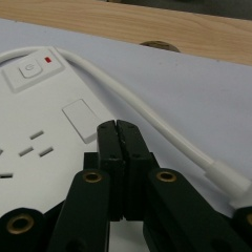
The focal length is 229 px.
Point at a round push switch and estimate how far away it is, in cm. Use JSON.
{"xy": [28, 68], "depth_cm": 15.4}
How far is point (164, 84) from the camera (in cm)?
17.1
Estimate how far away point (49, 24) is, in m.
0.273
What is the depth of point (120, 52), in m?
0.196
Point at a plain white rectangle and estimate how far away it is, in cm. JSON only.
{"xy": [82, 120], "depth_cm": 12.7}
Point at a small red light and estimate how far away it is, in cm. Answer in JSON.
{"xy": [48, 60], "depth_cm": 15.8}
